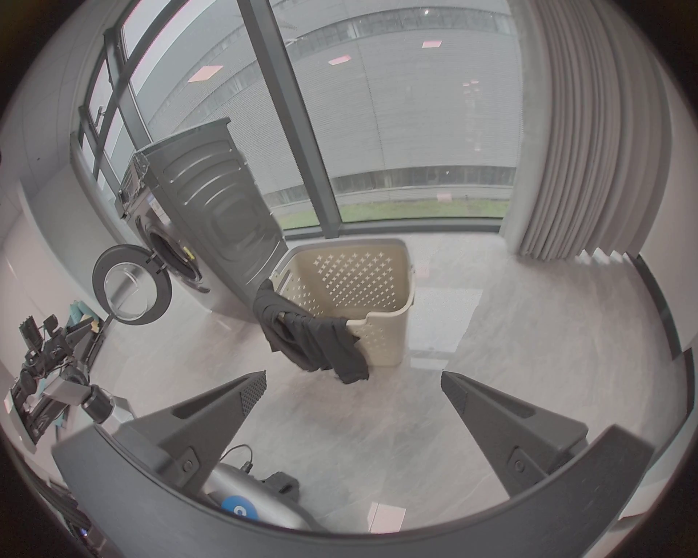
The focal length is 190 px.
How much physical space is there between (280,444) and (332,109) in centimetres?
142.1

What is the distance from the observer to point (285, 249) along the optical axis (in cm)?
92.7

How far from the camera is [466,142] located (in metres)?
0.691

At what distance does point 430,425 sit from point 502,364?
0.312 m

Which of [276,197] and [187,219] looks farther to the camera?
[276,197]

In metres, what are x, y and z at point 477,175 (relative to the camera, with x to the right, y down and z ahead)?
(0.663, -0.537, 0.792)

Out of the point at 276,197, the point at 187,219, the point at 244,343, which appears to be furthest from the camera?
the point at 276,197

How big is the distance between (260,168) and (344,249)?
94.6 cm

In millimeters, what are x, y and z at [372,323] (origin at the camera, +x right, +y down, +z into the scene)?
(47, 92, 378)

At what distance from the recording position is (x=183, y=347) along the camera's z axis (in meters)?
0.882

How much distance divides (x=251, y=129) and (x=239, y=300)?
3.162 ft

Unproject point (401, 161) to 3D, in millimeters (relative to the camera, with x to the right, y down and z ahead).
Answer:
(269, -606, 868)

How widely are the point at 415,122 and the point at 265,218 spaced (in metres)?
0.824

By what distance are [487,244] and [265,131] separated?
53.39 inches

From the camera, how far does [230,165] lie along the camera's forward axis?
0.576 m

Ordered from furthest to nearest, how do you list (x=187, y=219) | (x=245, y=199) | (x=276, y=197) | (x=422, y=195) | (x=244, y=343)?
(x=276, y=197)
(x=422, y=195)
(x=244, y=343)
(x=245, y=199)
(x=187, y=219)

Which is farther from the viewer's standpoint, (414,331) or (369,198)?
(369,198)

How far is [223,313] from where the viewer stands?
93.1 cm

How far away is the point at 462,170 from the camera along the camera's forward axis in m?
0.804

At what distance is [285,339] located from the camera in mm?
447

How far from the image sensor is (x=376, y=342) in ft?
1.479

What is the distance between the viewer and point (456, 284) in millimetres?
753

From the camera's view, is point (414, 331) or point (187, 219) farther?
point (414, 331)
